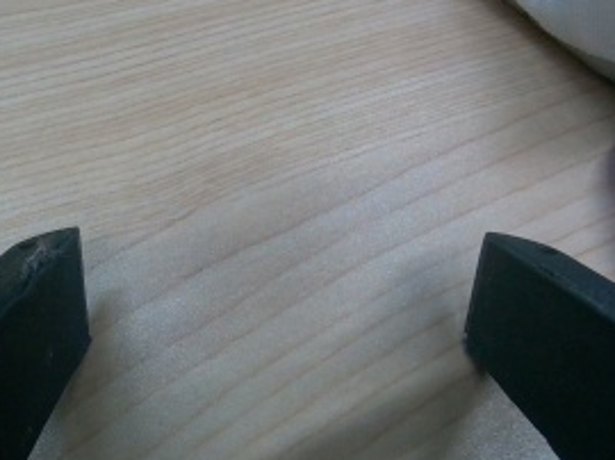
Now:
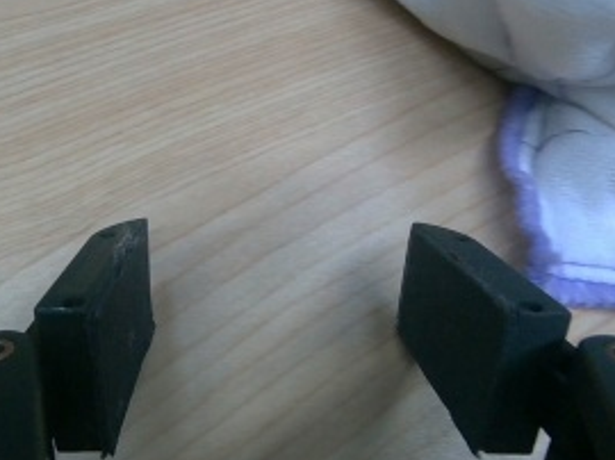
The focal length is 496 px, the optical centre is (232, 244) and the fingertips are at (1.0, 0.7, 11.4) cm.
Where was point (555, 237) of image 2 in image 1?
out of view
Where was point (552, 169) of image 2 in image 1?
out of view
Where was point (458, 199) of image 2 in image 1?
[576, 213]
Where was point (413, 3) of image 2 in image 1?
[532, 4]
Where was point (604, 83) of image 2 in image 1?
out of view
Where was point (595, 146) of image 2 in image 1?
out of view
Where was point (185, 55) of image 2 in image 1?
[286, 45]
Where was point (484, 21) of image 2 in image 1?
out of view
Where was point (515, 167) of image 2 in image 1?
out of view
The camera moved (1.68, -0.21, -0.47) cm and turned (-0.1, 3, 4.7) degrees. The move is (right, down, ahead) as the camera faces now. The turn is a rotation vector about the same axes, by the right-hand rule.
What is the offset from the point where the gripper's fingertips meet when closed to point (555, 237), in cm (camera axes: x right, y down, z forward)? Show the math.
In image 1: out of view, so can't triangulate
Estimated depth: about 11.2 cm
Right of the camera = (x - centre x) * depth / focal length = (555 - 232) * 11.2 / 496 = 7.3 cm
Down from the camera = (y - centre y) * depth / focal length = (237 - 244) * 11.2 / 496 = -0.2 cm
Offset = (right, down, depth) - fingertips = (7.3, -0.2, 11.2) - (1.0, 0.7, 11.4) = (6.3, -0.9, -0.2) cm
If I closed now, would that point be between the fingertips? no
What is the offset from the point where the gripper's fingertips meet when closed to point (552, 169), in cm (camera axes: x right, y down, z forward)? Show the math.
In image 1: out of view, so can't triangulate
Estimated depth: about 12.5 cm
Right of the camera = (x - centre x) * depth / focal length = (552 - 232) * 12.5 / 496 = 8.1 cm
Down from the camera = (y - centre y) * depth / focal length = (169 - 244) * 12.5 / 496 = -1.9 cm
Offset = (right, down, depth) - fingertips = (8.1, -1.9, 12.5) - (1.0, 0.7, 11.4) = (7.1, -2.6, 1.1) cm
If I closed now, would that point be between the fingertips? no
